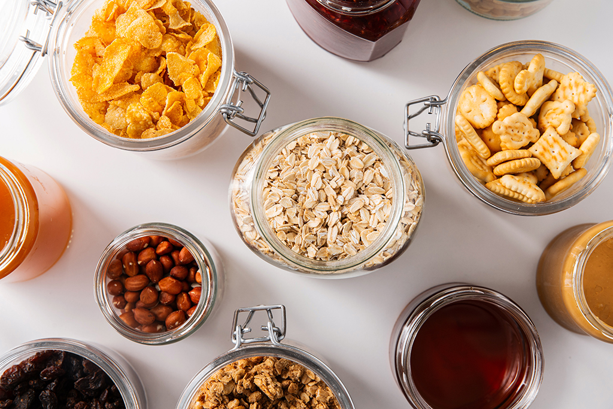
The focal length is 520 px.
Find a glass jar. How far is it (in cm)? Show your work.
Position in the image: (332, 266)
Edge pixels: (229, 195), (420, 209)
Size in the image = √((420 - 229)² + (209 - 195)²) = 192 px
Actual size ≈ 12.0 cm
Distance = focal length × actual size / size in the image = 520 × 12.0 / 192 = 32.5 cm
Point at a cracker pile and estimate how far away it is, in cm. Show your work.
Position in the image: (527, 130)
Edge pixels: (460, 96), (586, 160)
Size in the image = √((586 - 460)² + (160 - 96)²) = 141 px
Actual size ≈ 9.7 cm
Distance = focal length × actual size / size in the image = 520 × 9.7 / 141 = 35.8 cm
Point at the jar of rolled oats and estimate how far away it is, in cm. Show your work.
Position in the image: (327, 198)
Edge pixels: (229, 193), (422, 205)
Size in the image = √((422 - 229)² + (205 - 193)²) = 193 px
Actual size ≈ 12.0 cm
Distance = focal length × actual size / size in the image = 520 × 12.0 / 193 = 32.3 cm
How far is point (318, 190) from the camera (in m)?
0.322
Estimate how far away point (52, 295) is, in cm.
41.5
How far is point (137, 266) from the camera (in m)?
0.390
